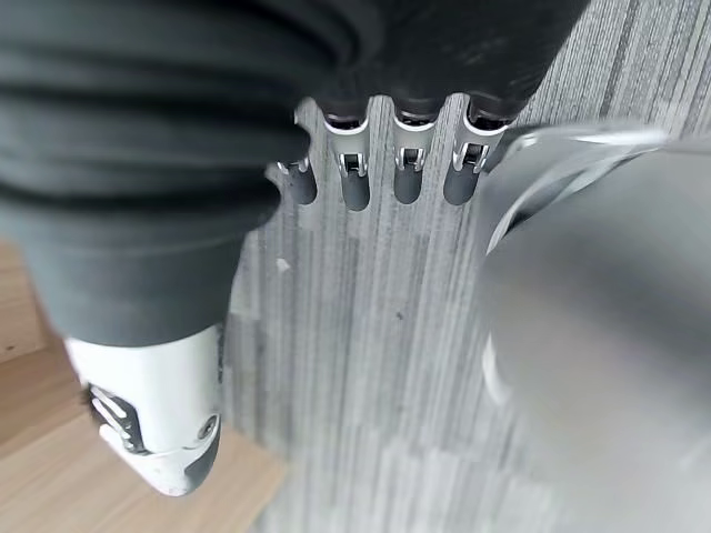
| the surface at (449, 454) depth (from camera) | 68.0 centimetres |
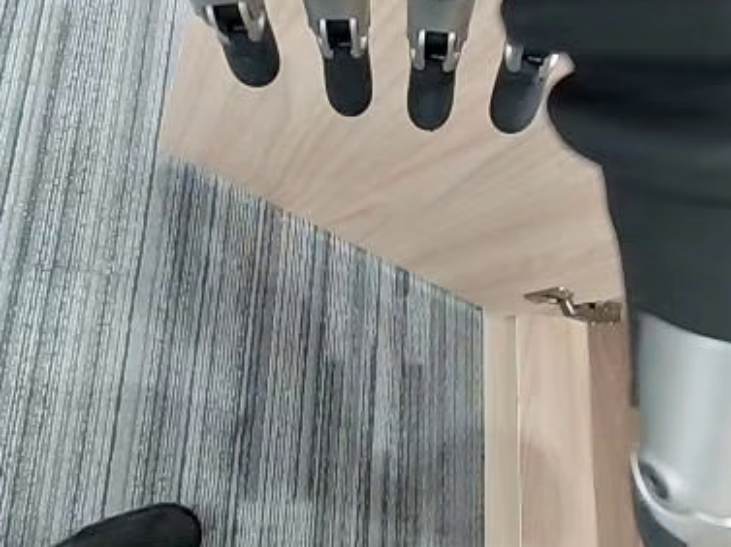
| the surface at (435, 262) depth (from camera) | 57.5 centimetres |
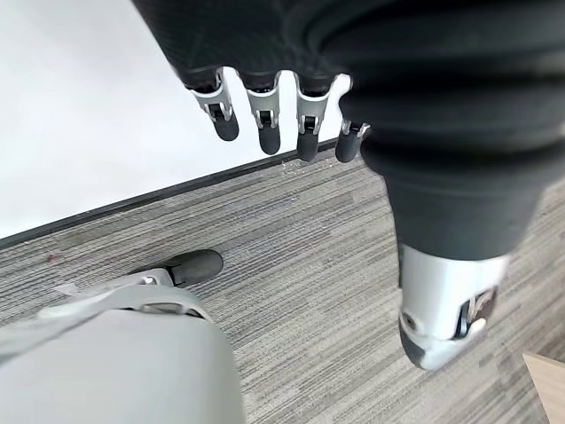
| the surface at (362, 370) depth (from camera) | 62.0 centimetres |
